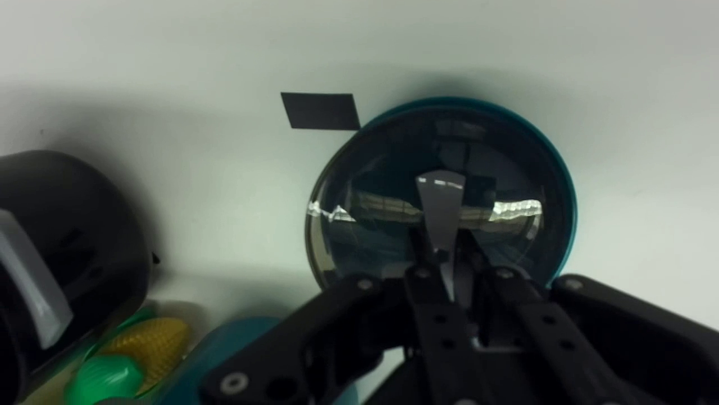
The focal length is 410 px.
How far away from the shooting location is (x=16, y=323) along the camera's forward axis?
0.159 metres

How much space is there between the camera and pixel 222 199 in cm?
23.2

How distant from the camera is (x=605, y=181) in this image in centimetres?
19.6

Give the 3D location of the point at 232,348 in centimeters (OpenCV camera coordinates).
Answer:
(-6.8, 7.6, 21.7)

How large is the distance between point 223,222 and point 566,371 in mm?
198

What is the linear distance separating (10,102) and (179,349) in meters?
0.171

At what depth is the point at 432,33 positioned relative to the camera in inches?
7.35

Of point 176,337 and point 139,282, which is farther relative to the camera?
point 176,337

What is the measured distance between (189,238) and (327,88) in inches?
4.80

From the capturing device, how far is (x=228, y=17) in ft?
0.652

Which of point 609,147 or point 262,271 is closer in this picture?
point 609,147

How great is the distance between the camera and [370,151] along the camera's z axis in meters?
0.186

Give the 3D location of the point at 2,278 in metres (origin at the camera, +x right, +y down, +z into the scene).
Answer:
(-0.134, 0.028, 0.154)

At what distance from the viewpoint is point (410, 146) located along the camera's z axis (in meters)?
0.178

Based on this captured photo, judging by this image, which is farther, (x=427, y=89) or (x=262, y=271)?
(x=262, y=271)

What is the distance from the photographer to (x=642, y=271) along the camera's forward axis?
8.16 inches

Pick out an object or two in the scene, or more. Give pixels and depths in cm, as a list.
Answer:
- lid (393, 185): 18.3 cm

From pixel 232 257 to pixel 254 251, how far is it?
1.6 cm
